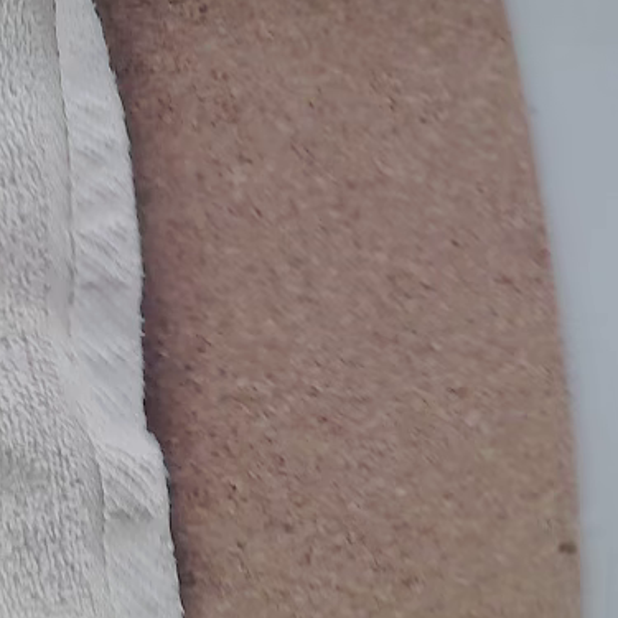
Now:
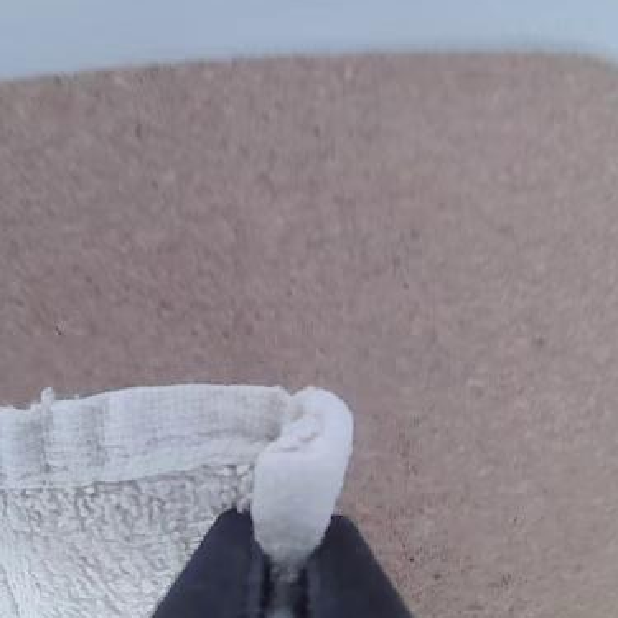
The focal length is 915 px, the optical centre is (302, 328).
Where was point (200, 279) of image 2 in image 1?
out of view
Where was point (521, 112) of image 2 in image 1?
out of view
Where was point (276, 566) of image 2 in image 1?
moved
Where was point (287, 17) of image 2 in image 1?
out of view
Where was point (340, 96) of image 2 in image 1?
out of view
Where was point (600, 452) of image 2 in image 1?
out of view
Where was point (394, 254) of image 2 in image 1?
out of view
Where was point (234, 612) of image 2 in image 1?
on the gripper
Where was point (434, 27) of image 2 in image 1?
out of view
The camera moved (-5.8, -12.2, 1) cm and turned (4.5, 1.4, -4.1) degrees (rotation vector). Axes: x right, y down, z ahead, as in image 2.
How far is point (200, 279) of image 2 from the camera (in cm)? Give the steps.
In image 1: out of view, so can't triangulate
Estimated depth ≈ 17.6 cm
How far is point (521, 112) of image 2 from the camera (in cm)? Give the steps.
In image 1: out of view, so can't triangulate
Estimated depth ≈ 17.6 cm
